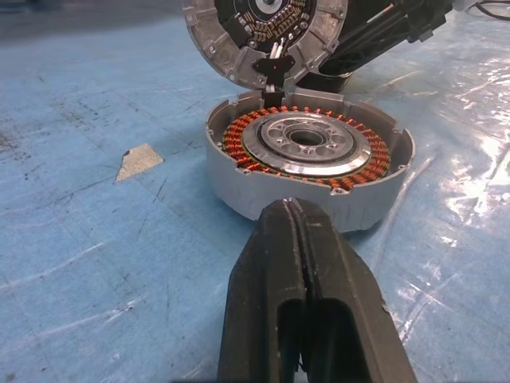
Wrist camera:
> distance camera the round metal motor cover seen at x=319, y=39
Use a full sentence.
The round metal motor cover seen at x=319, y=39 lies at roughly 7.0in from the camera.
